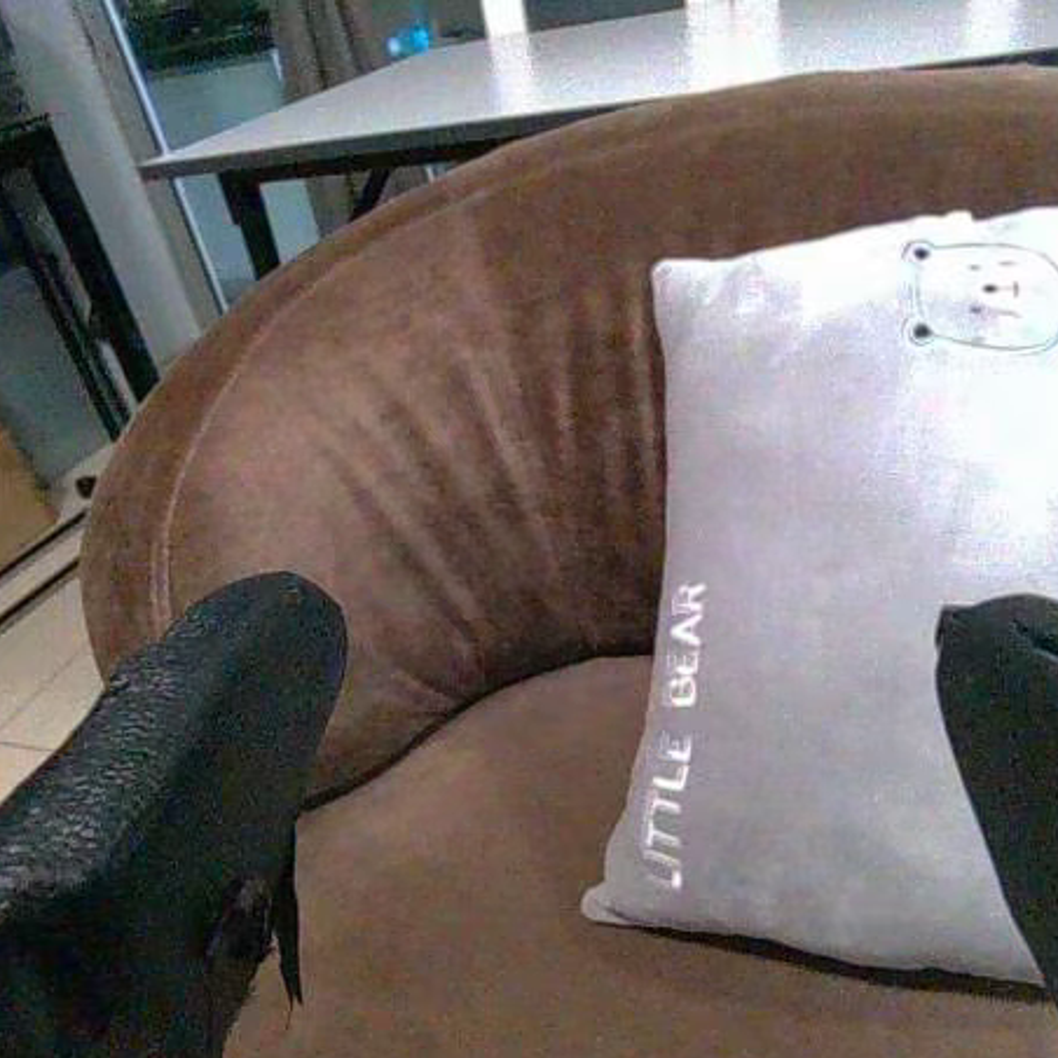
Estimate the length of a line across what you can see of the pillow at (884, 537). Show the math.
True size ~ 38.1 cm
Endpoints: (838, 959), (920, 219)
Apparent size = sqrt((920 - 838)**2 + (959 - 219)**2) = 745 px
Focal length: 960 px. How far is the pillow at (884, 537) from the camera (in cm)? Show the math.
Distance = focal length * true size / apparent size = 960 * 38.1 / 745 = 49.1 cm
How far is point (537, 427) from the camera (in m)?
0.67
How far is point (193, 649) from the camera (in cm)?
7.6
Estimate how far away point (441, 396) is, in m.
0.65
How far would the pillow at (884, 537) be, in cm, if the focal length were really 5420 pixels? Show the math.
Distance = focal length * true size / apparent size = 5420 * 38.1 / 745 = 277.2 cm
